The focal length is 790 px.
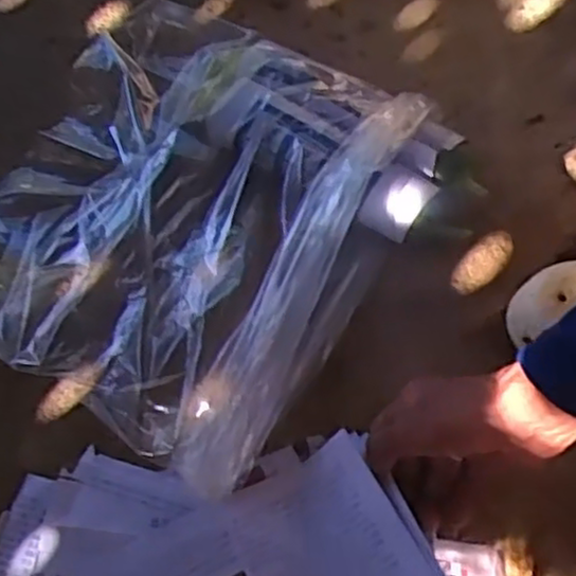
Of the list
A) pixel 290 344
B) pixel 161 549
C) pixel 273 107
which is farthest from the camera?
pixel 273 107

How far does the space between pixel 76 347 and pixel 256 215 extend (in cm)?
17.9

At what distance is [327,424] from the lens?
551 mm

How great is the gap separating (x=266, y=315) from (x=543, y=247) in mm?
235

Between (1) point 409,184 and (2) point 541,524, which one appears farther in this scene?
(1) point 409,184

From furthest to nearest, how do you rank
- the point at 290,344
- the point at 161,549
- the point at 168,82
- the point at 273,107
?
the point at 168,82 > the point at 273,107 > the point at 290,344 > the point at 161,549

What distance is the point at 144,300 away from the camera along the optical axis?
0.594 metres

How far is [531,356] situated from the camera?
0.423 meters

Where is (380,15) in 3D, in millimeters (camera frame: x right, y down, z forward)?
(89, -261, 763)

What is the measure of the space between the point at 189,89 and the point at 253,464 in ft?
1.094

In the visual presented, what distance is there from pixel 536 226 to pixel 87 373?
1.214 feet

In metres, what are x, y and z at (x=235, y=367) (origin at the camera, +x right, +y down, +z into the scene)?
(-0.037, 0.056, 0.550)

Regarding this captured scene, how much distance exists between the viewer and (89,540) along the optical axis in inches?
20.10

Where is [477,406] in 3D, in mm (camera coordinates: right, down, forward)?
(106, 66, 443)

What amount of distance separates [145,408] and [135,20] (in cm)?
38.1

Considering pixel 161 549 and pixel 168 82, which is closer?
pixel 161 549

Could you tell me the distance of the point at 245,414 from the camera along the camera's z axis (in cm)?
54.3

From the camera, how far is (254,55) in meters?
0.673

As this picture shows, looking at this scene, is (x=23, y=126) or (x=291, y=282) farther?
(x=23, y=126)

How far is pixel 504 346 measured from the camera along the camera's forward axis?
0.583 m

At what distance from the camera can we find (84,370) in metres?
0.576

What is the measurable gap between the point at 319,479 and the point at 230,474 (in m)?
0.061

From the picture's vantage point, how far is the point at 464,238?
1.994 feet
